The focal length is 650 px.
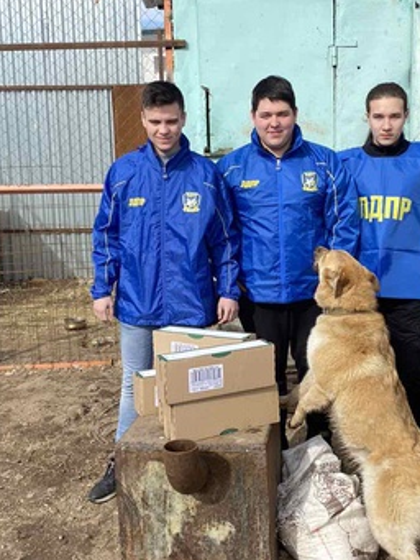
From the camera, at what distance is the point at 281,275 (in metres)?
3.44

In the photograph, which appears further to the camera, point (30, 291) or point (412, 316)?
point (30, 291)

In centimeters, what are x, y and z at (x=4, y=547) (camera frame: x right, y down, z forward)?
(-108, 141, 353)

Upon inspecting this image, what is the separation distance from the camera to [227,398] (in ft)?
9.60

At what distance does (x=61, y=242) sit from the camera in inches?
380

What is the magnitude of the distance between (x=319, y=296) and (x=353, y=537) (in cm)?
115

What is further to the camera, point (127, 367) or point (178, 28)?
point (178, 28)

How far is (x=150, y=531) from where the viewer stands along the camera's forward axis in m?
2.98

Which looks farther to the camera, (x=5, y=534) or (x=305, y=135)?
(x=305, y=135)

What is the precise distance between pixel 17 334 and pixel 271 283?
4.87 meters

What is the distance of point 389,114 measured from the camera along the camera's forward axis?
346 centimetres

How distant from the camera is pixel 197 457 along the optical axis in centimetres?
275

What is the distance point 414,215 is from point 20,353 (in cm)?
456

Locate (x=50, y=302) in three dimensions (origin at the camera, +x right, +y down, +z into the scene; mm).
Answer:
(-2123, 307, 8862)

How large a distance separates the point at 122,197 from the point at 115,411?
2.30 m

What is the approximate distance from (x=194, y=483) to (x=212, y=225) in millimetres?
1314

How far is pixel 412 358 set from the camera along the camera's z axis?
3624mm

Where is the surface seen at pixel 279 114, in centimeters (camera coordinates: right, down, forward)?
(35, -84, 327)

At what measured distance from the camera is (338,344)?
3.17 metres

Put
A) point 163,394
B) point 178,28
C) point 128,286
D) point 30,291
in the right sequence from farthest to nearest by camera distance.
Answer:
point 30,291 → point 178,28 → point 128,286 → point 163,394

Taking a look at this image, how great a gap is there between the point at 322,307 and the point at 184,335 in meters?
0.73

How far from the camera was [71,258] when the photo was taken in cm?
959

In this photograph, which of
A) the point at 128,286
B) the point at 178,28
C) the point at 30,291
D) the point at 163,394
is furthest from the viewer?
the point at 30,291
